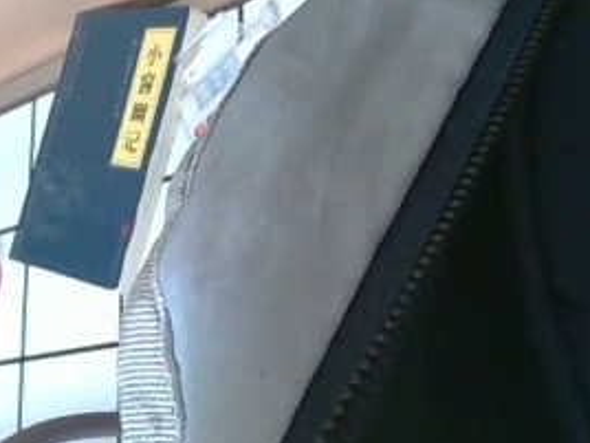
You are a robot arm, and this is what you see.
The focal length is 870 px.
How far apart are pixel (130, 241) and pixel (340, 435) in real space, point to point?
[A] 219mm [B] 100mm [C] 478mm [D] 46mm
C
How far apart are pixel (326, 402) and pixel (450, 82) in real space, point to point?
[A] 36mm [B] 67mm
A
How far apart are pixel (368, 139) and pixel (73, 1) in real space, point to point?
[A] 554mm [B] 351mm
A
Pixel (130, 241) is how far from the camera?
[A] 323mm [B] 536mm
B
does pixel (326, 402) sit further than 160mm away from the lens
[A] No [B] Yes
A
